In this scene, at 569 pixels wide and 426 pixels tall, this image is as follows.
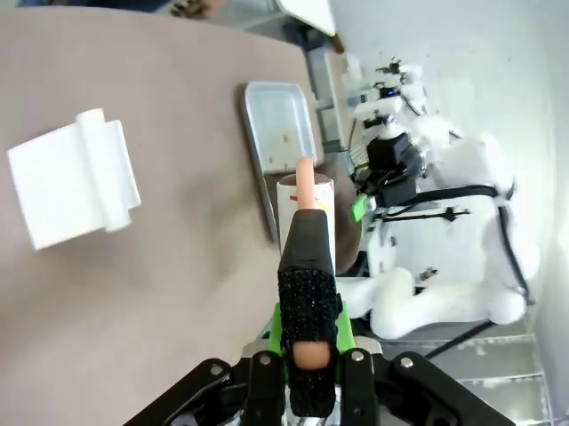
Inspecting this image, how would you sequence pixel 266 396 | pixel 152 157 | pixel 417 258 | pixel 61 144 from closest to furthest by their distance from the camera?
pixel 266 396 < pixel 61 144 < pixel 152 157 < pixel 417 258

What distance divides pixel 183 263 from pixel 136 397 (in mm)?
202

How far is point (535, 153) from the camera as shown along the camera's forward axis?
2.70 m

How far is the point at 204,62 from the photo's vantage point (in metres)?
0.50

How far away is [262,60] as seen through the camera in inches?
26.77

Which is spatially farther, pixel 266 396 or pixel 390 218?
pixel 390 218

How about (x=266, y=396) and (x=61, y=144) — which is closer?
(x=266, y=396)

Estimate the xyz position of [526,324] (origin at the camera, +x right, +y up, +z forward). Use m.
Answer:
(2.991, -1.314, 3.033)

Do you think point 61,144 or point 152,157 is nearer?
point 61,144

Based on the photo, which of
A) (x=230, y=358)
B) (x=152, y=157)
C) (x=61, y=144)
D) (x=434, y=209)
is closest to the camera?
(x=61, y=144)

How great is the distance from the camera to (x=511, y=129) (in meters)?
2.77

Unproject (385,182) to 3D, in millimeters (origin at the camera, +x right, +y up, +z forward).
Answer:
(149, 53, 460)

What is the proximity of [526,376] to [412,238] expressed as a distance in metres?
2.14

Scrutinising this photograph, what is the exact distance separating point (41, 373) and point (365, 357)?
0.33 meters

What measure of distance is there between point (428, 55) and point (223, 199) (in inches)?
132.82

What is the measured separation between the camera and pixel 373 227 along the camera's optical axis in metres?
2.28

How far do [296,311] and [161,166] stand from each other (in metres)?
0.37

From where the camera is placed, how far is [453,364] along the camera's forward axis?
9.494ft

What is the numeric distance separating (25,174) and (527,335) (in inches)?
169.10

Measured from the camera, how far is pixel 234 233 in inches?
22.23

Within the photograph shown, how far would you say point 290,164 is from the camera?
2.539 ft

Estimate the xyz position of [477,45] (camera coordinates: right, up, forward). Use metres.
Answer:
(2.044, 1.824, 2.633)

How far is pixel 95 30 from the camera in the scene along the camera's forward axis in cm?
30.4
